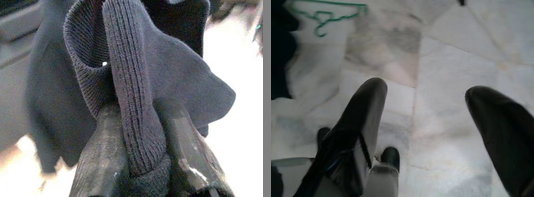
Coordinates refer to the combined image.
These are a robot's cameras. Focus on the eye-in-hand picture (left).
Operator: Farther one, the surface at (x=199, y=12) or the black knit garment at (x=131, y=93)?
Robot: the surface at (x=199, y=12)
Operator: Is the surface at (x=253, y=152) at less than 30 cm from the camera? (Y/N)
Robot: N
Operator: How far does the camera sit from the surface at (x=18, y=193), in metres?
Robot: 0.838 m
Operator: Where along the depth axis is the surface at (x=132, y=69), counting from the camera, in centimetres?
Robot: 6.1 cm
